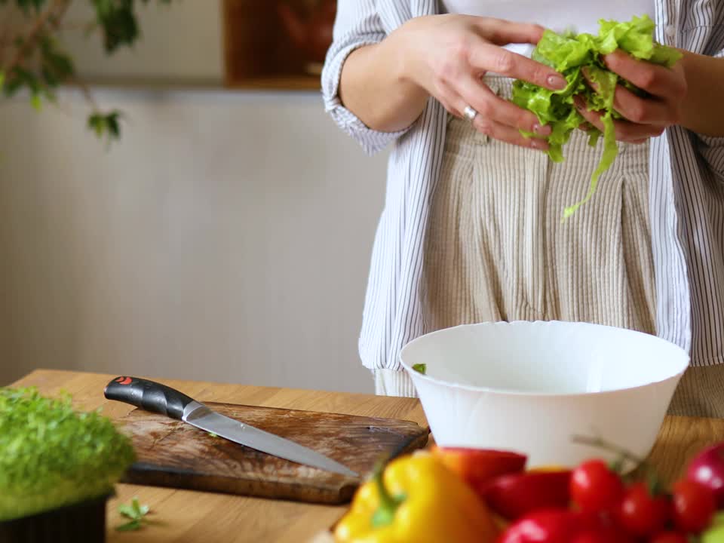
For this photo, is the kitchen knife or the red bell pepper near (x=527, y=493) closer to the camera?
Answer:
The red bell pepper.
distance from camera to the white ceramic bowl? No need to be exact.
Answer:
1.5 meters.
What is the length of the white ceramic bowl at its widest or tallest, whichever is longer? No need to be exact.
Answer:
0.2 meters.
